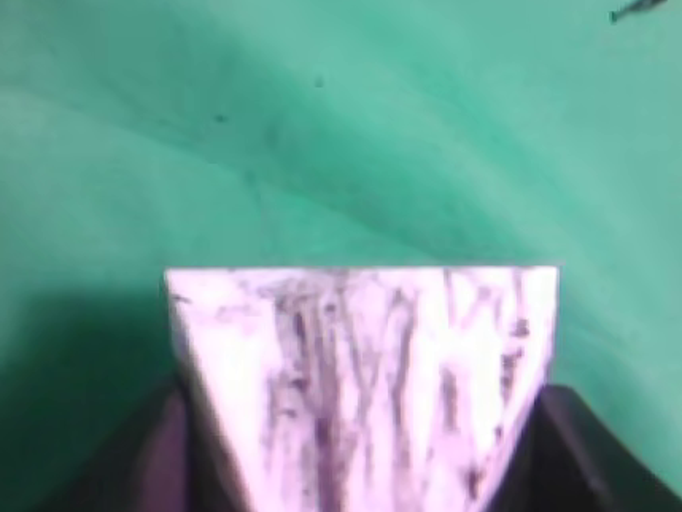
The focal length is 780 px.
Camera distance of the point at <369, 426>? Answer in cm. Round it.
About 11 centimeters.

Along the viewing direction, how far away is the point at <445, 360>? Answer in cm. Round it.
About 11 centimeters.

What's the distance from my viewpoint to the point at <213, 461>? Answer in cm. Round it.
About 11 centimeters.

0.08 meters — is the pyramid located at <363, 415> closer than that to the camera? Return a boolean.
False

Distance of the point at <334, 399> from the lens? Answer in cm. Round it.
About 11 centimeters.

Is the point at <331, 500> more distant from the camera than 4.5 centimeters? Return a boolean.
True

